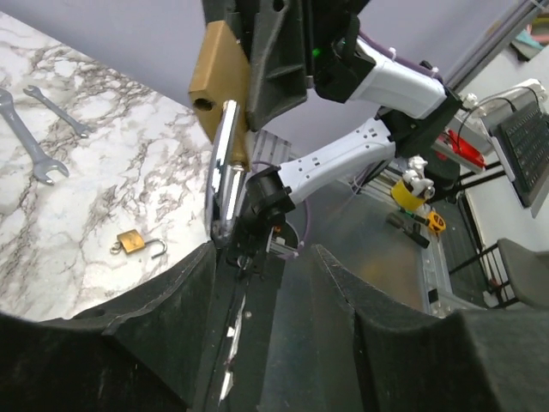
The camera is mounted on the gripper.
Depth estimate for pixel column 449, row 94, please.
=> 18.7 in.
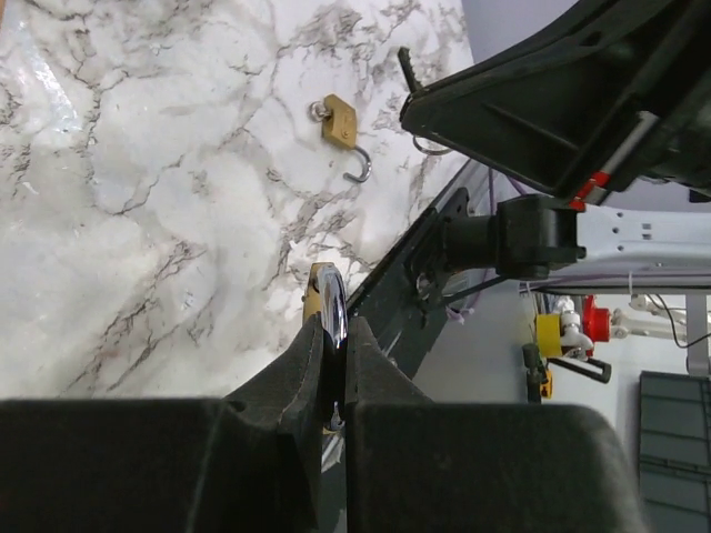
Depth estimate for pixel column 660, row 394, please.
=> 94.3 in.
